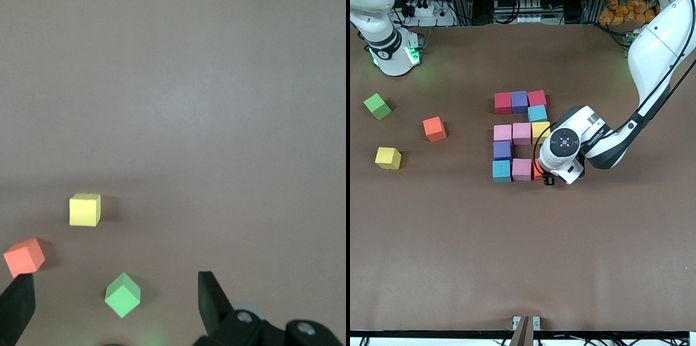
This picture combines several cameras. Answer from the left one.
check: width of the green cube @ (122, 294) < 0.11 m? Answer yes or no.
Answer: Yes.
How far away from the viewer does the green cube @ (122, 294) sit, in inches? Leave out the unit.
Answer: 25.3
